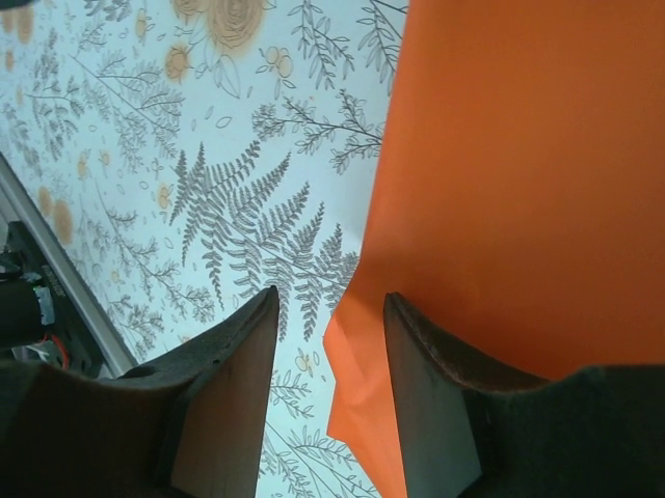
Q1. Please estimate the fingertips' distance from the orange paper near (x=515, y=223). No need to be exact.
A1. Measured from the fingertips, the orange paper near (x=515, y=223) is 7 centimetres away.

